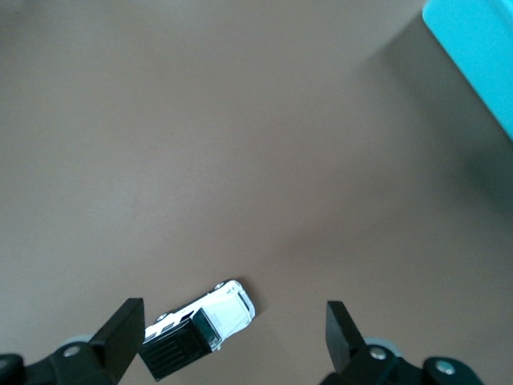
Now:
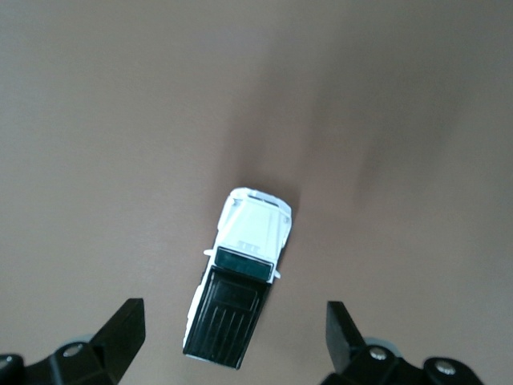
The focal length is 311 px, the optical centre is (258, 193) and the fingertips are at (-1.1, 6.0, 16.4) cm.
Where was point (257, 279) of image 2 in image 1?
[206, 343]
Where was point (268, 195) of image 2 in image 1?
[248, 299]
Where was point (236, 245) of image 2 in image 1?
[211, 314]
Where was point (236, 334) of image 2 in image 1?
[172, 363]
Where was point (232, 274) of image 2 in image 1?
[196, 330]
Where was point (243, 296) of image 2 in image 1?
[192, 346]
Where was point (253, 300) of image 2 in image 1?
[196, 353]
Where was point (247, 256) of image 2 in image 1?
[211, 324]
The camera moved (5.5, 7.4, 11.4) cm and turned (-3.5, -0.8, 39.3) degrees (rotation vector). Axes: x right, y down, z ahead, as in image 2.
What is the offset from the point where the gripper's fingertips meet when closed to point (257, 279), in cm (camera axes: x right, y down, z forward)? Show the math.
Same point in image 1: (206, 343)
Lens distortion: small
Corrected for the turn = (206, 343) rotated by (3.5, 0.8, -39.3) degrees = (309, 319)
Disparity in x = 309 - 257 = 52 px
Pixels from centre = 309 - 258 = 51 px
Depth = (focal length * move right - pixels from centre * move ahead) / disparity = (311 * 5.5 - 51 * 11.4) / 52 = (1710.5 - 581.4) / 52 = 1129.1 / 52 = 21.7 cm
Right of the camera = (x - centre x) * depth / focal length = (257 - 258) * 21.7 / 311 = -0.1 cm
Down from the camera = (y - centre y) * depth / focal length = (279 - 193) * 21.7 / 311 = 6.0 cm
From the fingertips = (right, down, depth) - fingertips = (-0.1, 6.0, 21.7) - (-1.1, 6.0, 16.4) = (1.0, 0.0, 5.3) cm
Would the fingertips close on that exact spot? no
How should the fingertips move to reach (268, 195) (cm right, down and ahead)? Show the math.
Same point in image 1: (248, 299)
Lens distortion: small
Corrected for the turn = (248, 299) rotated by (3.5, 0.8, -39.3) degrees = (314, 261)
Disparity in y = 261 - 195 = 66 px
Pixels from centre = 261 - 193 = 68 px
Depth = (focal length * move down - pixels from centre * move ahead) / disparity = (311 * 7.4 - 68 * 11.4) / 66 = (2301.4 - 775.2) / 66 = 1526.2 / 66 = 23.1 cm
Right of the camera = (x - centre x) * depth / focal length = (268 - 258) * 23.1 / 311 = 0.7 cm
Down from the camera = (y - centre y) * depth / focal length = (195 - 193) * 23.1 / 311 = 0.1 cm
From the fingertips = (right, down, depth) - fingertips = (0.7, 0.1, 23.1) - (-1.1, 6.0, 16.4) = (1.8, -5.9, 6.7) cm
Would the fingertips close on that exact spot? no
